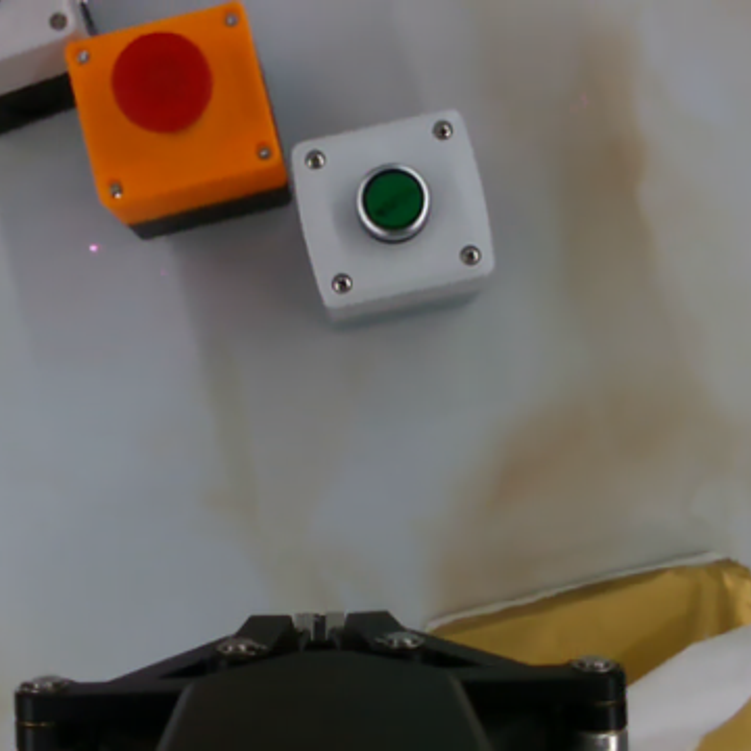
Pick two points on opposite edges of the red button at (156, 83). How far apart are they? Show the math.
Real size ~ 4.0 cm
Edges: (111, 83), (211, 83)
Size in pixels = 211 - 111 = 100 px
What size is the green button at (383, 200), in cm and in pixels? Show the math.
Real size ~ 2.4 cm
Edges: (361, 200), (424, 200)
Size in pixels = 424 - 361 = 63 px
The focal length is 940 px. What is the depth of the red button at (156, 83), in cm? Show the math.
Distance from the camera = focal length * real size / size in pixels = 940 * 4.0 / 100 = 37.6 cm
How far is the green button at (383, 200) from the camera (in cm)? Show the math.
Distance from the camera = focal length * real size / size in pixels = 940 * 2.4 / 63 = 35.8 cm
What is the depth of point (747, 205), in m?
0.446
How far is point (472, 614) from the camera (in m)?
0.429
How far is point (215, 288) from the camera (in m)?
0.457
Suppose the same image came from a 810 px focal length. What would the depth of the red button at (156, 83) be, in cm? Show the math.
Distance from the camera = focal length * real size / size in pixels = 810 * 4.0 / 100 = 32.4 cm
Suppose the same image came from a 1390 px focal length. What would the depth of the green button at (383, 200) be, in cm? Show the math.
Distance from the camera = focal length * real size / size in pixels = 1390 * 2.4 / 63 = 53.0 cm
